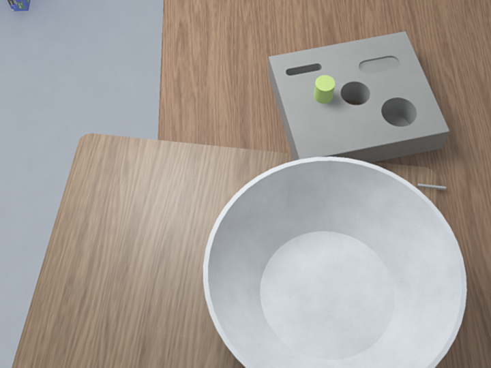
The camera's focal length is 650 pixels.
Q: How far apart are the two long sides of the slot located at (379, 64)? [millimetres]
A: 20 mm
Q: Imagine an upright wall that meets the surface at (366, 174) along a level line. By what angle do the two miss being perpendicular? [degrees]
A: 64°
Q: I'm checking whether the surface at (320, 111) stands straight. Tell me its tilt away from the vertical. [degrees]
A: 90°
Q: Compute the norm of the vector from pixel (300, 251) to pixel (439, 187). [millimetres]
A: 172 mm
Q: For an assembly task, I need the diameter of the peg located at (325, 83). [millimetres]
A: 21 mm
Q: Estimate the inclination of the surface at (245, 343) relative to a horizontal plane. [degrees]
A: 55°
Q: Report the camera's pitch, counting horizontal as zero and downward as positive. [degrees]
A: 62°
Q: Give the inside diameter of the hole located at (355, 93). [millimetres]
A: 34 mm
